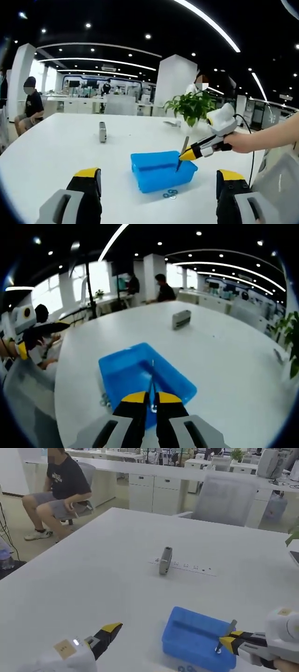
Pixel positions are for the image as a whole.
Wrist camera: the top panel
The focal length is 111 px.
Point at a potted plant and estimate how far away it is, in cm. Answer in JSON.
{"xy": [193, 107], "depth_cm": 68.3}
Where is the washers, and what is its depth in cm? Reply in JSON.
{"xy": [169, 193], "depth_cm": 23.4}
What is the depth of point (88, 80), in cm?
424.1
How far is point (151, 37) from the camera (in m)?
2.415
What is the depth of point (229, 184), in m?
0.065
